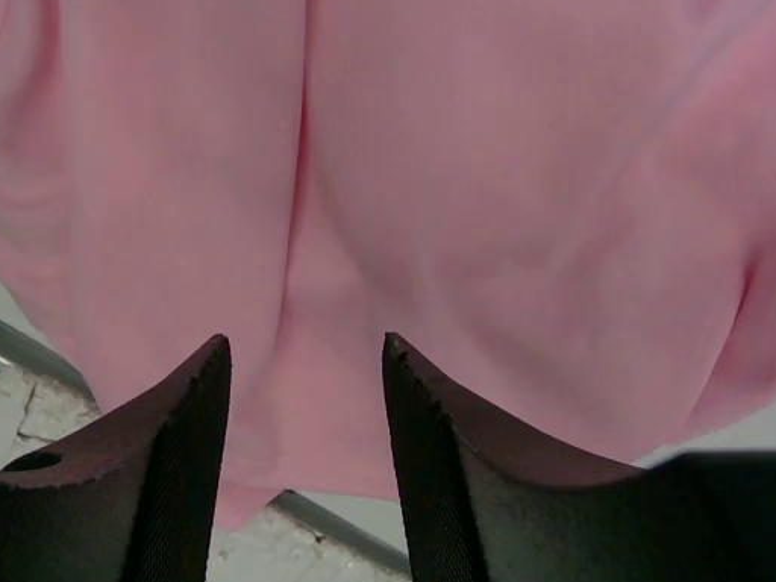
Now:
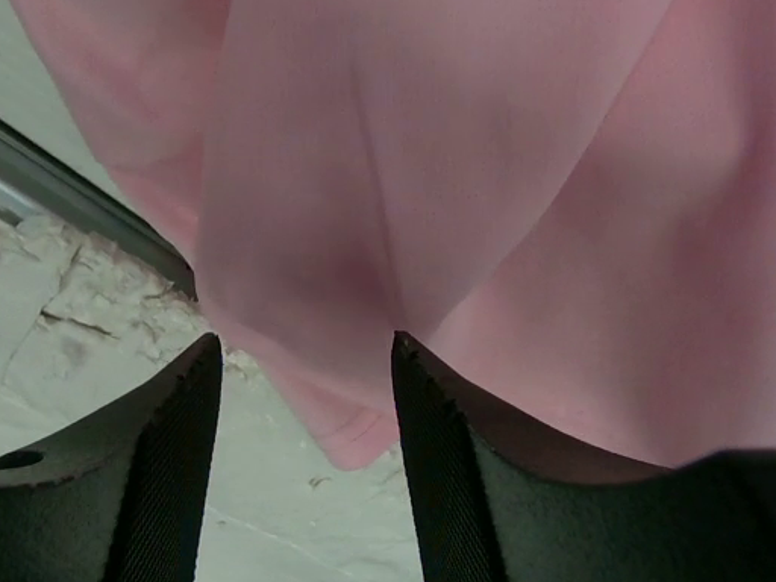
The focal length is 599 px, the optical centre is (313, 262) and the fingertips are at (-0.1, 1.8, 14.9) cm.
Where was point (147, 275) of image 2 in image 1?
[78, 399]
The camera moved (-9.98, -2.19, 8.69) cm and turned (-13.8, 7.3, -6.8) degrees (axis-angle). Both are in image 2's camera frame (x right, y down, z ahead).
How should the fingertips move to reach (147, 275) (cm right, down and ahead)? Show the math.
Same point in image 1: (78, 399)
Lens distortion: small
Corrected for the turn = (78, 399) rotated by (13.8, -7.3, 6.8) degrees = (-16, 222)
Parallax in x = -16 - 147 = -163 px
Pixels from centre = -16 - 313 = -329 px
Depth = (focal length × move right - pixels from centre × move ahead) / parallax = (599 × (-9.98) - (-329) × 8.69) / (-163) = (-5978.02 - (-2859.01)) / (-163) = -3119.01 / (-163) = 19.1 cm
Right of the camera = (x - centre x) × depth / focal length = (147 - 313) × 19.1 / 599 = -5.3 cm
Down from the camera = (y - centre y) × depth / focal length = (275 - 262) × 19.1 / 599 = 0.4 cm
From the fingertips = (right, down, depth) - fingertips = (-5.3, 0.4, 19.1) - (-0.1, 1.8, 14.9) = (-5.2, -1.4, 4.2) cm
If I closed now, would that point be between the fingertips? no
